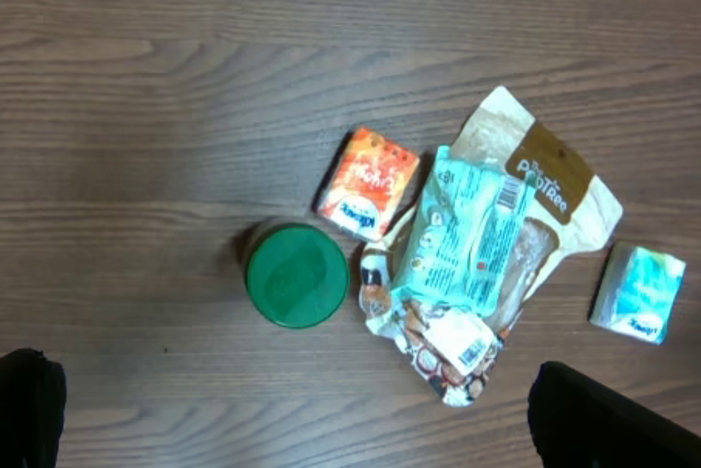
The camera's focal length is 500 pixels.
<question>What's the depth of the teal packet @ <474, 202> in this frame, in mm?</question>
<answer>373 mm.</answer>
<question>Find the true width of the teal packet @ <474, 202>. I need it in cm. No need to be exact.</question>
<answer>I'd say 7 cm.</answer>
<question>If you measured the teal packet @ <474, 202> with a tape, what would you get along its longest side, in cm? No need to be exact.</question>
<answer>11 cm end to end.</answer>
